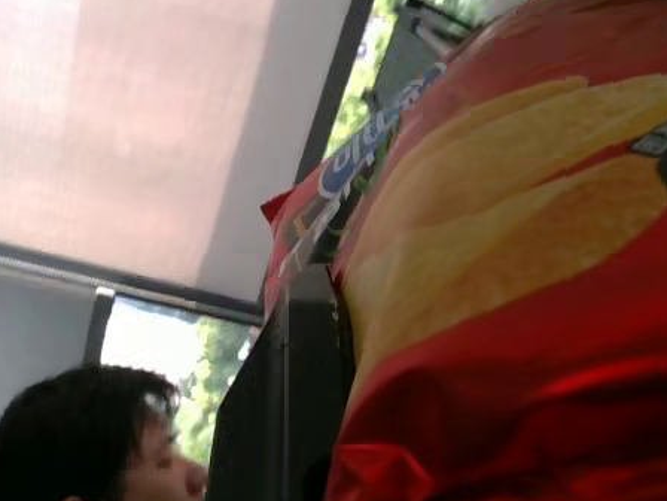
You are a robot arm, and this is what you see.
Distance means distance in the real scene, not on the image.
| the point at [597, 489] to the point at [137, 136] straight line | 35.6 inches |
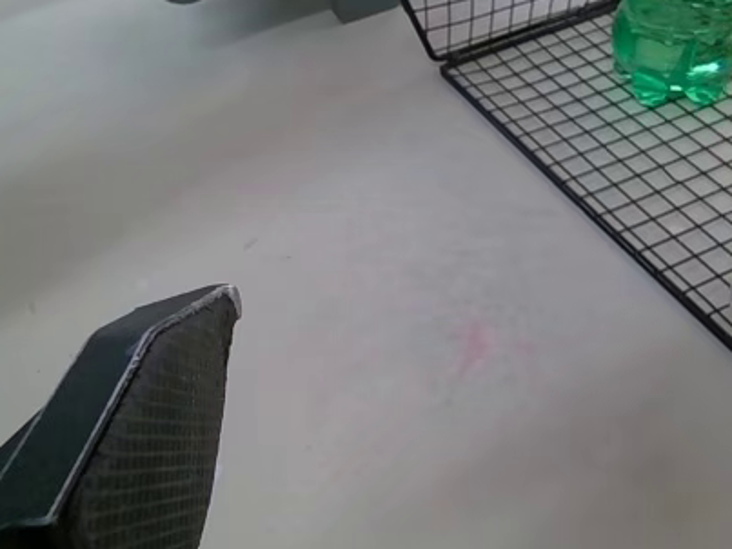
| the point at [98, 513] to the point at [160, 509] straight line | 0.5 inches |
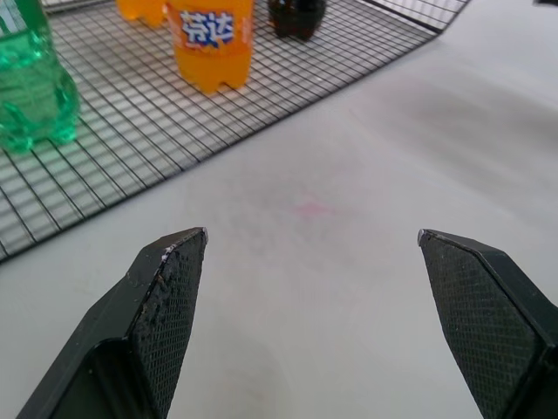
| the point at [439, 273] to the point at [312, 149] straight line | 6.9 inches |
